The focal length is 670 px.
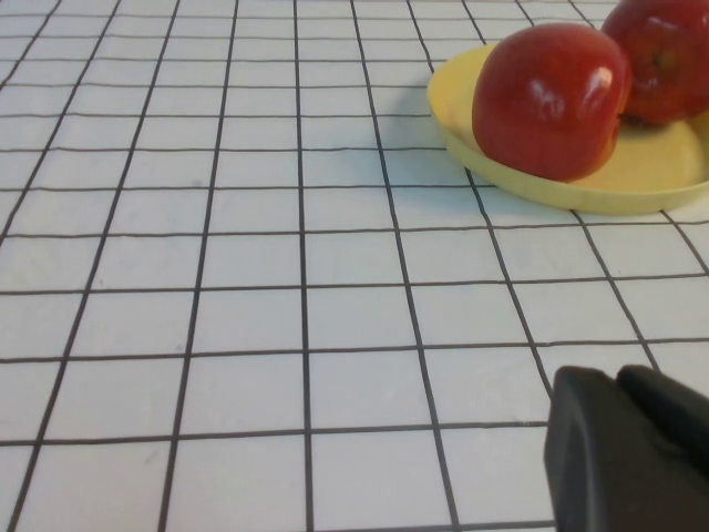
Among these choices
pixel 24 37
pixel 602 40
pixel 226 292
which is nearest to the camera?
pixel 226 292

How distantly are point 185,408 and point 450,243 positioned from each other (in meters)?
0.150

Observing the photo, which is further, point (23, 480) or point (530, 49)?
point (530, 49)

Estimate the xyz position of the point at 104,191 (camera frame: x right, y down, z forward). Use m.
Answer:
(-0.130, -0.045, 0.357)

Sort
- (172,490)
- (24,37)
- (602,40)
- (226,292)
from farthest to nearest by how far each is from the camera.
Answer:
(24,37) → (602,40) → (226,292) → (172,490)

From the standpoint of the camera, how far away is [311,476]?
0.233 m

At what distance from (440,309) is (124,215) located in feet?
0.550

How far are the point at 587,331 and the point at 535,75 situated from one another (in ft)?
0.414

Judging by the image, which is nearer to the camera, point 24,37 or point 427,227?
point 427,227

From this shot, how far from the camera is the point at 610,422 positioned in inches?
3.33

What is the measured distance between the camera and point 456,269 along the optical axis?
1.033 ft

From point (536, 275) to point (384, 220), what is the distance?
3.17 inches

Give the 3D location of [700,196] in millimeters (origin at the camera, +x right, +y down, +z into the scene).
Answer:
(179, -40, 344)

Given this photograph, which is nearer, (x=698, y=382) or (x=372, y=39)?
(x=698, y=382)

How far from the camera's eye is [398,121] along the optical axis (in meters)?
0.418

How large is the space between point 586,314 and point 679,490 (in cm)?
24.2

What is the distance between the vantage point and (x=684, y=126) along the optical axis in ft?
1.344

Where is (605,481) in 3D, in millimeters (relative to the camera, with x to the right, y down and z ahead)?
(25, 20, 67)

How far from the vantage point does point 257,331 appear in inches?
11.15

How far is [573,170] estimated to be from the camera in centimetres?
34.0

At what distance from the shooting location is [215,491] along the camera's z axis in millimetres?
228

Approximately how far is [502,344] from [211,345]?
121mm

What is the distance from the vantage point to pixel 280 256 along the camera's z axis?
0.320 metres
